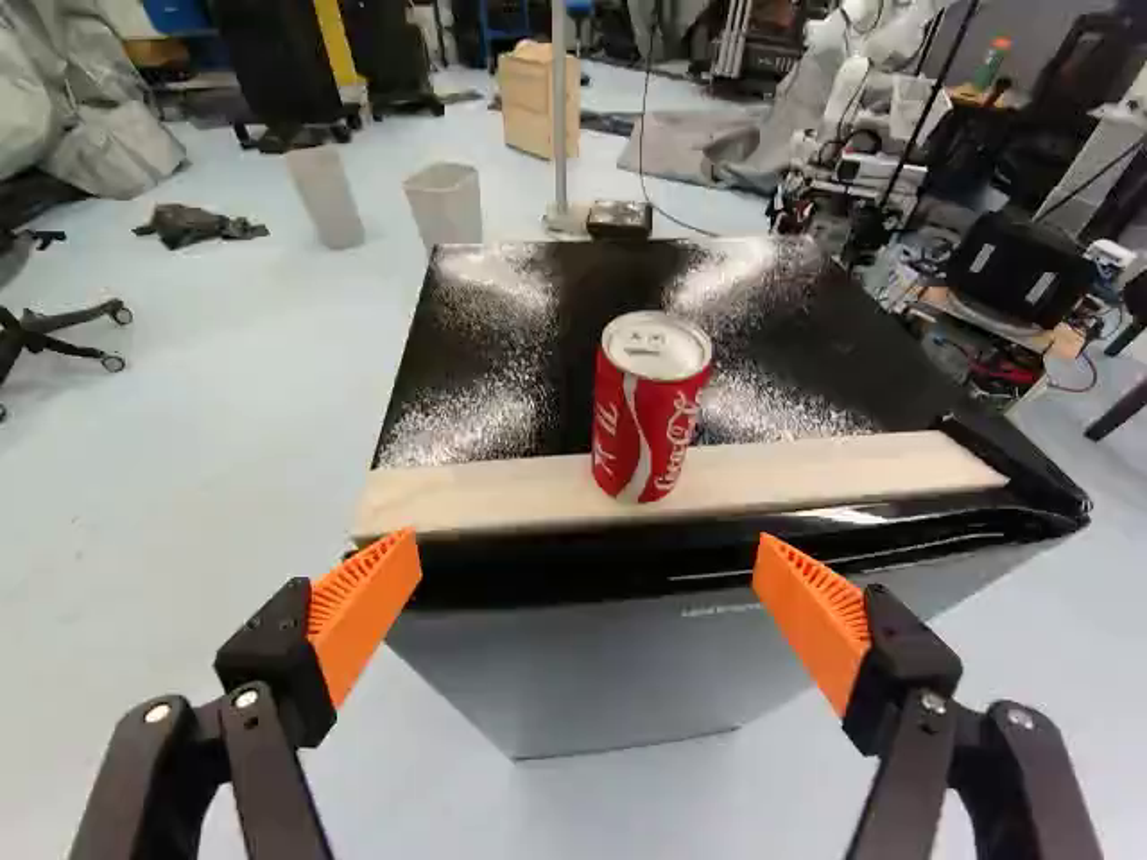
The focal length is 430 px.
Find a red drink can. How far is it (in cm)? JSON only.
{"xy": [655, 357], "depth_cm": 21.1}
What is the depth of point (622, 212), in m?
2.347
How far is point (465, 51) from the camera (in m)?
5.778
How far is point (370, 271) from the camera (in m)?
2.075
